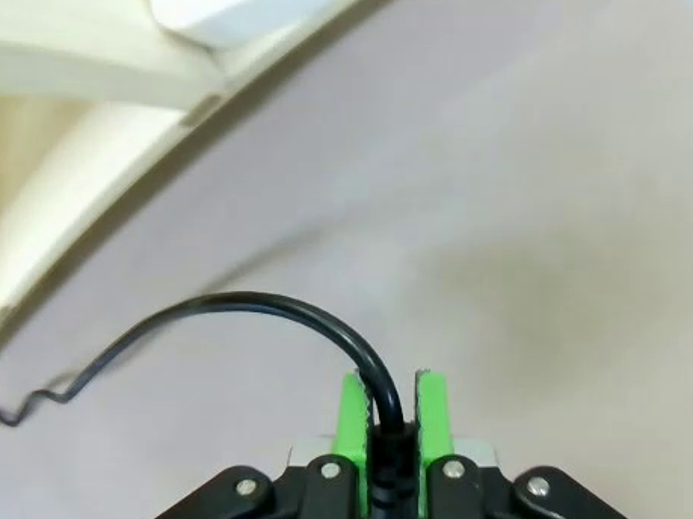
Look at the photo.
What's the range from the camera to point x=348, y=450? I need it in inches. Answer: 4.4 in.
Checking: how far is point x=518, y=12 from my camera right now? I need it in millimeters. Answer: 245 mm.
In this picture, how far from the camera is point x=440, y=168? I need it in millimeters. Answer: 269 mm.
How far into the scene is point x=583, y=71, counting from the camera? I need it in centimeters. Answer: 24.1 cm.
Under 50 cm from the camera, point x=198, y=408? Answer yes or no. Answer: Yes.
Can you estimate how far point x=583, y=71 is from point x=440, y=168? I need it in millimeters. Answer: 88 mm.
